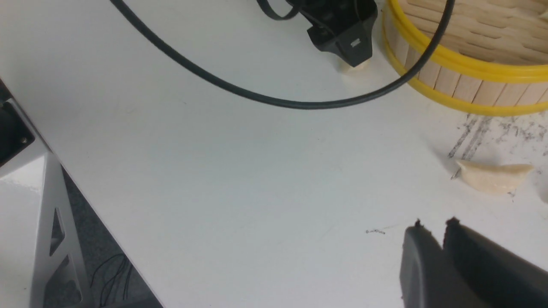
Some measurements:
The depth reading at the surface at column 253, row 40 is 0.469 m.
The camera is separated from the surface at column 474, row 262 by 0.090 m.
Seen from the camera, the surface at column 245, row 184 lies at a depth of 0.391 m.
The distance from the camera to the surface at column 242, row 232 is 0.371 m.
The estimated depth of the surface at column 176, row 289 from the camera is 0.360 m.
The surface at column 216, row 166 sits 0.406 m from the camera.
